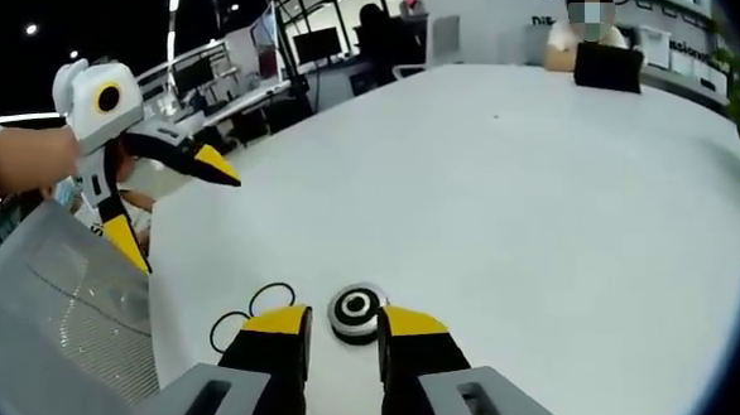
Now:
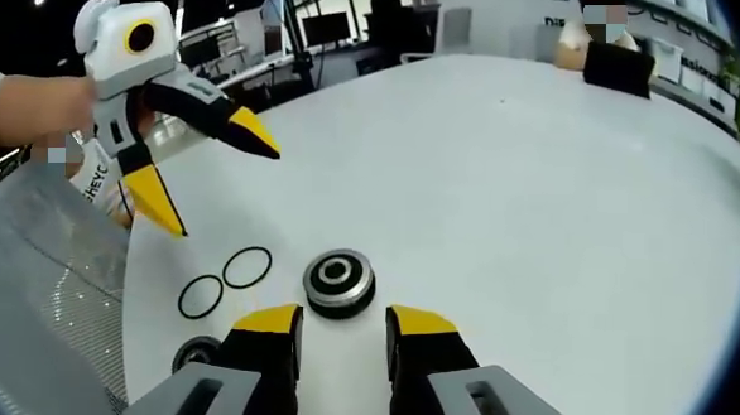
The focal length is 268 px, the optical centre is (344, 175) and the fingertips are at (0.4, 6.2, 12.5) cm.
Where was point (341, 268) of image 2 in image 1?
[361, 301]
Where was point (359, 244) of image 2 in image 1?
[368, 272]
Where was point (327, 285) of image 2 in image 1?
[349, 317]
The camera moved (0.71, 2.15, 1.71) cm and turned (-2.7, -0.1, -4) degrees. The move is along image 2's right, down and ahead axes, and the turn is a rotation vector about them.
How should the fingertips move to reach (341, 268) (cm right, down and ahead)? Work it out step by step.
Same point in image 1: (361, 301)
Lens distortion: too large to triangulate
Estimated depth: about 15.0 cm
Right of the camera: about -0.2 cm
Down from the camera: about 5.4 cm
Offset = (right, down, depth) - fingertips = (-0.2, 5.4, 15.0) - (0.4, 6.2, 12.5) = (-0.6, -0.8, 2.5) cm
Would closing now pinch that exact spot? no
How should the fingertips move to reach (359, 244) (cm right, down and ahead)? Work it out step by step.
Same point in image 1: (368, 272)
Lens distortion: too large to triangulate
Estimated depth: about 19.4 cm
Right of the camera = (x - centre x) * depth / focal length = (359 - 344) * 19.4 / 268 = 1.1 cm
Down from the camera = (y - centre y) * depth / focal length = (244 - 175) * 19.4 / 268 = 5.0 cm
Offset = (right, down, depth) - fingertips = (1.1, 5.0, 19.4) - (0.4, 6.2, 12.5) = (0.7, -1.2, 6.9) cm
Would closing now pinch that exact spot? no
